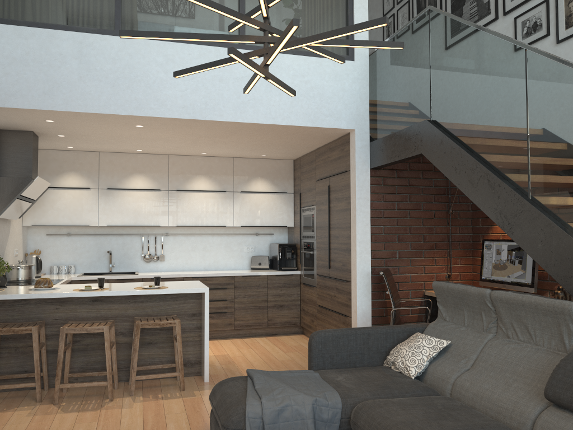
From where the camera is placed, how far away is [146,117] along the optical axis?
4.49 m

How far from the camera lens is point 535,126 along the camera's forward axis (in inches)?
118

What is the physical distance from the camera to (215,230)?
6985 millimetres

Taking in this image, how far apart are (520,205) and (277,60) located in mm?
2746

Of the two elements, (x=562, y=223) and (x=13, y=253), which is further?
(x=13, y=253)

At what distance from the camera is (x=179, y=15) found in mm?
4618

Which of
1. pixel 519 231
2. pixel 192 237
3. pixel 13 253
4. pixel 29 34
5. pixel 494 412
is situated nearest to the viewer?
pixel 494 412

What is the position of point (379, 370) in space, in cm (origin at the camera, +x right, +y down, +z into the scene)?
(63, 106, 336)

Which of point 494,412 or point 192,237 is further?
point 192,237

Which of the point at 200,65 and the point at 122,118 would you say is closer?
the point at 200,65

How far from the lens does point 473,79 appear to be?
3.57 metres

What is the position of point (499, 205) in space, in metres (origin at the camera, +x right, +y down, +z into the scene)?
(1.39, -0.06, 3.23)

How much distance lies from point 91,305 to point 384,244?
2871 millimetres

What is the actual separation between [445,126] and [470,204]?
5.86ft

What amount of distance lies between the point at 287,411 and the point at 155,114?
2.92 meters

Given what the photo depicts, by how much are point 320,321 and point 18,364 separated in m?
3.19

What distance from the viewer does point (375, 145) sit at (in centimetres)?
494

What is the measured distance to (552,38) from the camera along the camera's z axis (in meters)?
4.34

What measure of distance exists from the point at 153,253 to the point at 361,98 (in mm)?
3509

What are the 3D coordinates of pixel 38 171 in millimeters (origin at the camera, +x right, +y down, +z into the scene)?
(-3034, -531, 6080)

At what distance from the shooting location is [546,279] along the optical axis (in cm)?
438

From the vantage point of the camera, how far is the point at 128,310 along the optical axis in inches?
179

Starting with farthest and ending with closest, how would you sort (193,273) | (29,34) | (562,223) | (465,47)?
(193,273) → (29,34) → (465,47) → (562,223)
